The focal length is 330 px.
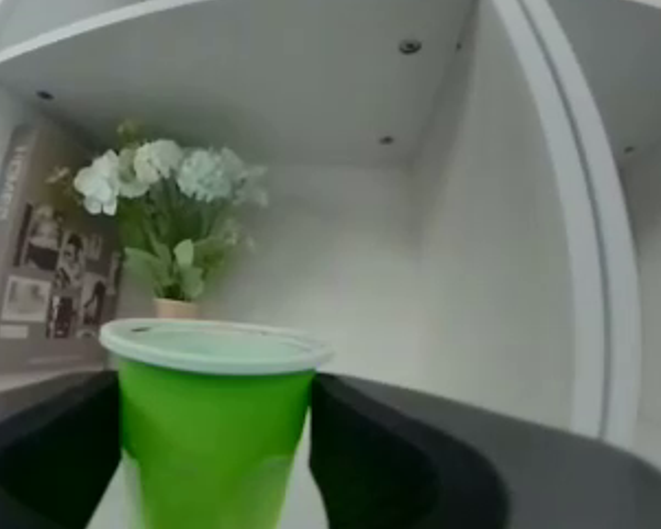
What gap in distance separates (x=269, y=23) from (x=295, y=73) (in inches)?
2.09

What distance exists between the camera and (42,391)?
57mm

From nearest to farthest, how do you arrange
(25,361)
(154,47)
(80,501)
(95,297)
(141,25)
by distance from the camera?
1. (80,501)
2. (141,25)
3. (154,47)
4. (25,361)
5. (95,297)

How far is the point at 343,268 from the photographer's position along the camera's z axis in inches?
14.48

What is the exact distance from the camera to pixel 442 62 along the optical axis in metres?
0.218

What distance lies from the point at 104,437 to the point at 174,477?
0.070 feet

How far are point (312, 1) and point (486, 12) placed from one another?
100 millimetres

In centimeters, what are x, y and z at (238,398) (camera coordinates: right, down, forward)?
(-2.0, 3.3, 7.7)

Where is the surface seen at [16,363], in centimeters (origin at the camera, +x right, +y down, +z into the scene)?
(-25.7, 10.1, 20.1)

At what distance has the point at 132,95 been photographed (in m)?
0.226

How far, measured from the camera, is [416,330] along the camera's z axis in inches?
14.10

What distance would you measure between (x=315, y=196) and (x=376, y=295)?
0.127m

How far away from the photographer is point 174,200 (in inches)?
10.03

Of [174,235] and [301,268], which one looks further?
[301,268]

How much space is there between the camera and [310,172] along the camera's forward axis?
381 mm

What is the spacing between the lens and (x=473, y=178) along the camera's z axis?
0.216m

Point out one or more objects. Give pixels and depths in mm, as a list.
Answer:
- cup (209,446): 76 mm
